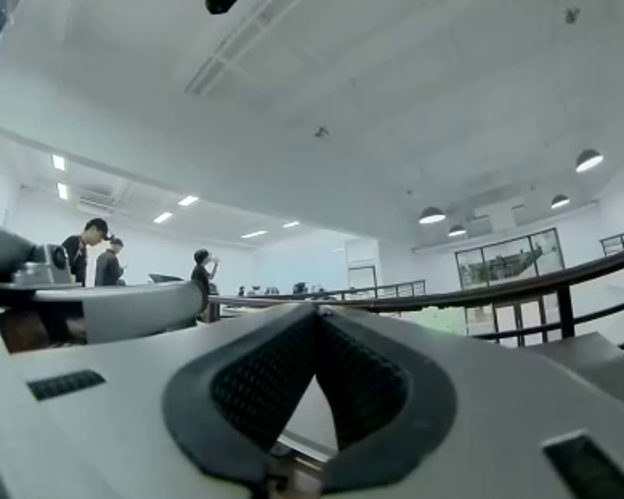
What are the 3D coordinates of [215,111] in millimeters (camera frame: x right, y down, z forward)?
(-1293, -1742, 2689)

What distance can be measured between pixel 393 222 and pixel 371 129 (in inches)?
115.72

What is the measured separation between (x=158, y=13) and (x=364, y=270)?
6248mm

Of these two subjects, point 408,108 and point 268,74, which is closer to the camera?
point 268,74

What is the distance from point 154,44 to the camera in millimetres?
1716

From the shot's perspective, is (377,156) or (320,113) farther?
(377,156)

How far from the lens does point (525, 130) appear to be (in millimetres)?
3226

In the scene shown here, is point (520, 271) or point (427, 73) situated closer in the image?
point (427, 73)

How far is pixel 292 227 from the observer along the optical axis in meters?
6.660

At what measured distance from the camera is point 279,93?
276.3 cm

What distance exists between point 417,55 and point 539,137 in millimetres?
3442

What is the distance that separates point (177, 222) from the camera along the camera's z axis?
6525 millimetres

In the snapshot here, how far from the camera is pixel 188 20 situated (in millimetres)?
1512

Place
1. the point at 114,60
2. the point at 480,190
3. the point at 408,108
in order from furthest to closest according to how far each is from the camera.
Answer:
the point at 480,190
the point at 408,108
the point at 114,60

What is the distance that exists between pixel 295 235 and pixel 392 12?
574.4 centimetres

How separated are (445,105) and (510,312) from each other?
6.740m

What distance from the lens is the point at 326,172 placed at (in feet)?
13.688

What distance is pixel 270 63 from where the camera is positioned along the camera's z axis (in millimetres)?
2255

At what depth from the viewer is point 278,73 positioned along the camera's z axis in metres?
2.407

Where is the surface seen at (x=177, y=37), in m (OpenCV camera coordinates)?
(-1.456, -2.085, 1.689)

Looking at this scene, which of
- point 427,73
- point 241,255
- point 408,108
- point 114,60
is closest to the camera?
point 114,60

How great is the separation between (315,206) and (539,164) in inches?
209.89

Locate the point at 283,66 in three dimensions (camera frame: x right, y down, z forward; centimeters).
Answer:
(-36.4, -213.3, 231.5)
